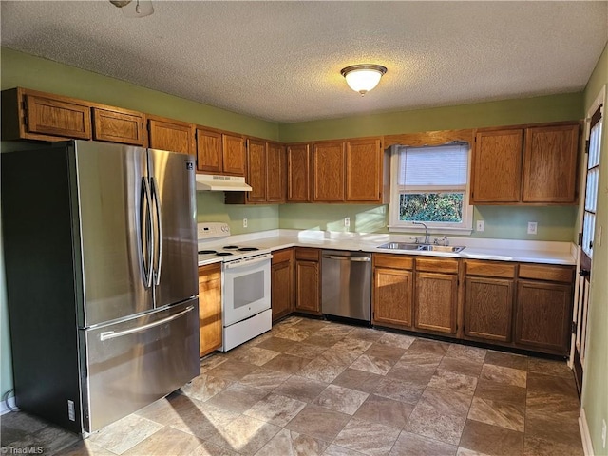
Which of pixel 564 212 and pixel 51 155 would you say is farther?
pixel 564 212

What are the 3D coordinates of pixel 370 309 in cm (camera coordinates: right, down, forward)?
(72, 87, 415)

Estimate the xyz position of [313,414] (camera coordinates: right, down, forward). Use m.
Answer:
(0.06, 1.24, 2.57)

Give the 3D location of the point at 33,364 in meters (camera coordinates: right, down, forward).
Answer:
(-1.75, 0.88, 2.49)

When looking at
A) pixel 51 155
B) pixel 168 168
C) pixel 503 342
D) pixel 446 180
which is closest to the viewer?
pixel 51 155

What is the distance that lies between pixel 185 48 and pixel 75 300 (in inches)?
67.1

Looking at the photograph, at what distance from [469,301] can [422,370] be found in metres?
0.89

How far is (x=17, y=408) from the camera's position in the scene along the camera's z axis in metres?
2.61

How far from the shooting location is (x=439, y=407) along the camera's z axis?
8.70ft

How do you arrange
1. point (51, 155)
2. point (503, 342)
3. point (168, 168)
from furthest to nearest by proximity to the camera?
point (503, 342) > point (168, 168) > point (51, 155)

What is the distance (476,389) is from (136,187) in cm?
279

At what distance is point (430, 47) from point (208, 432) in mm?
2805

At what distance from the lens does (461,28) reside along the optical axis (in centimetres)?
221

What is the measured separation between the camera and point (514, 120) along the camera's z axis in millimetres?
3836

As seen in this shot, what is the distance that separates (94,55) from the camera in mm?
2652

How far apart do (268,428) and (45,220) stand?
1.86 metres

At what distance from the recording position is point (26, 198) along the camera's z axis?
239 centimetres

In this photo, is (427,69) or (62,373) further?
(427,69)

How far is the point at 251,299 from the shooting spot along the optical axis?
3824 mm

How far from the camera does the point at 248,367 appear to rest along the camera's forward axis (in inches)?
129

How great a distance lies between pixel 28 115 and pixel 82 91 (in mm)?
674

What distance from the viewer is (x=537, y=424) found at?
8.00 feet

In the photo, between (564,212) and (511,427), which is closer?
(511,427)
